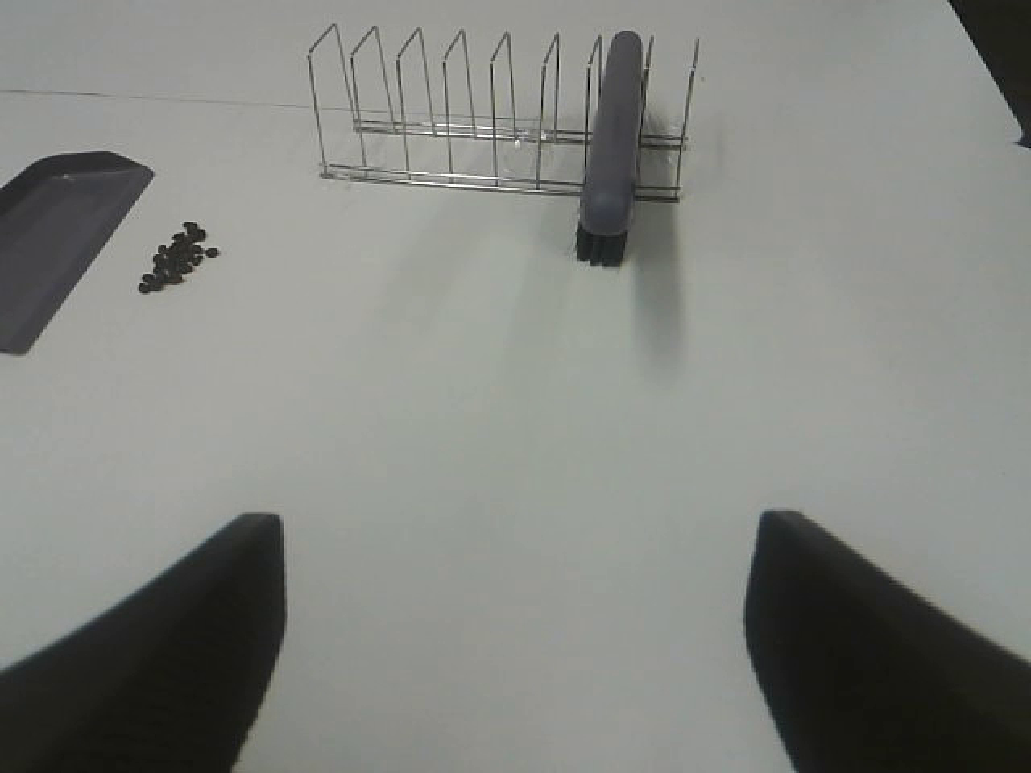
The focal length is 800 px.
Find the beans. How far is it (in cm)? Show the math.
Pixel: (179, 256)
Opposite edges: (139, 287), (205, 235)
Span in the image = √((205 − 139)² + (287 − 235)²) = 84 px
Actual span ≈ 6.4 cm
Distance from the camera = focal length × actual span ÷ span in the image = 800 × 6.4 ÷ 84 = 61.0 cm
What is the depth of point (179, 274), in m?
0.578
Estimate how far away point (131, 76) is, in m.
0.806
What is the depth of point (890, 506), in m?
0.431
